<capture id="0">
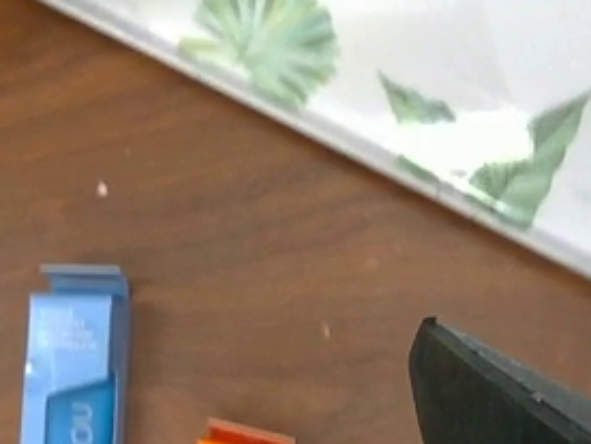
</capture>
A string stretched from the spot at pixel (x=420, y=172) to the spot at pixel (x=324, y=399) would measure 4.2in.
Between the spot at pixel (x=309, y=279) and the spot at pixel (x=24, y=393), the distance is 5.2in.
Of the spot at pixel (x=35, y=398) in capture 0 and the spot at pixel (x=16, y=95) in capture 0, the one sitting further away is the spot at pixel (x=16, y=95) in capture 0.
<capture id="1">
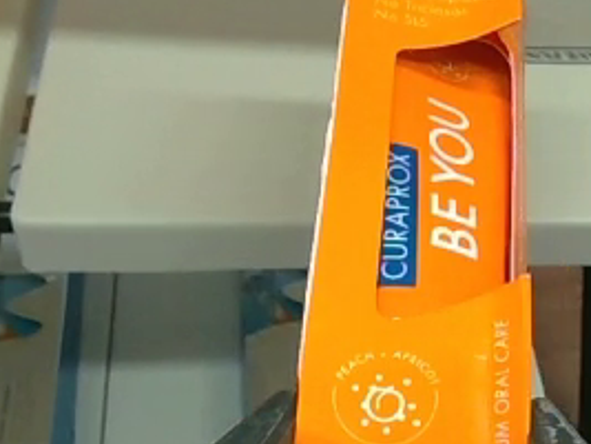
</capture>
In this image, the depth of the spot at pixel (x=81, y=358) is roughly 18.3in.
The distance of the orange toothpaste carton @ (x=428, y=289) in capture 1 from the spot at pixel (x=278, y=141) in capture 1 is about 5.9in.
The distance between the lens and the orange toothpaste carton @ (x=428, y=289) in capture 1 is 5.5in.
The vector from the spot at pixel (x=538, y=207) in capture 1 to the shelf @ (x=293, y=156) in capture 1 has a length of 3.1in.
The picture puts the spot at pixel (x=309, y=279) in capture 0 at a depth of 14.8in.
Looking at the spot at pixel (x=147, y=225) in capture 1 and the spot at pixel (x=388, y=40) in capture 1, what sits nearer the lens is the spot at pixel (x=388, y=40) in capture 1.
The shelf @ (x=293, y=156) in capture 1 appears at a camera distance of 11.0in.
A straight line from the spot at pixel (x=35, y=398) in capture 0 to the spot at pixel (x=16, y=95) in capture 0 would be 5.9in long.
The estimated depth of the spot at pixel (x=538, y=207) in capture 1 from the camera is 10.5in.
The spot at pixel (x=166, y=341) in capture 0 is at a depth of 14.7in.
